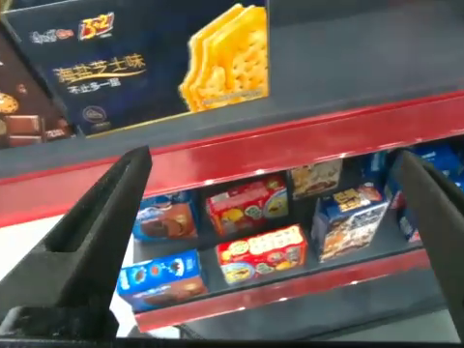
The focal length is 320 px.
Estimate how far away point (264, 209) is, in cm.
61.2
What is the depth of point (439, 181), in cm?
10.4
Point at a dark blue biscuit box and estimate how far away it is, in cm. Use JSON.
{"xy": [159, 281], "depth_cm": 50.1}
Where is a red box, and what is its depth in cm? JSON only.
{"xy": [258, 255], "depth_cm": 52.4}
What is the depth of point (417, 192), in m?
0.112
